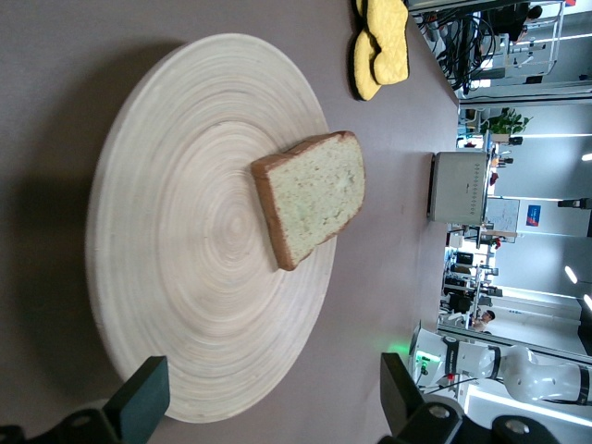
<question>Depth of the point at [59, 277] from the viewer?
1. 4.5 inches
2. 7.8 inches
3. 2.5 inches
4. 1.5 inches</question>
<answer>2. 7.8 inches</answer>
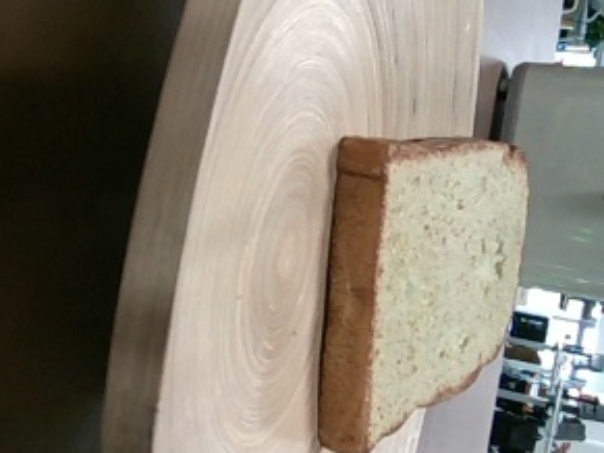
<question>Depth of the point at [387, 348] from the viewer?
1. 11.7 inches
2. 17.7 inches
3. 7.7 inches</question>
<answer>1. 11.7 inches</answer>
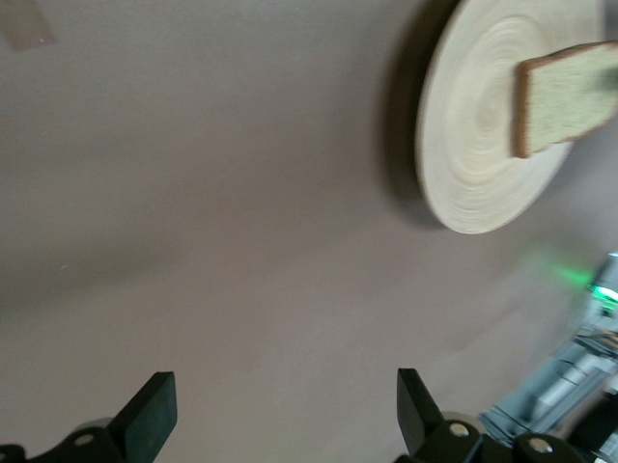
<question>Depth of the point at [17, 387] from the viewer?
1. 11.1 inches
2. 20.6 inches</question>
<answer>1. 11.1 inches</answer>
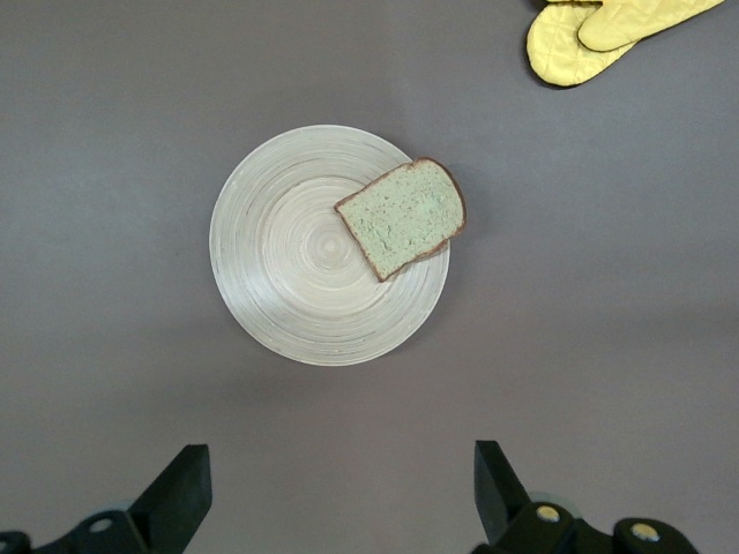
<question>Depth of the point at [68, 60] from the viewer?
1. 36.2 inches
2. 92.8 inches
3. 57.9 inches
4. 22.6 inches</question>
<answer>4. 22.6 inches</answer>
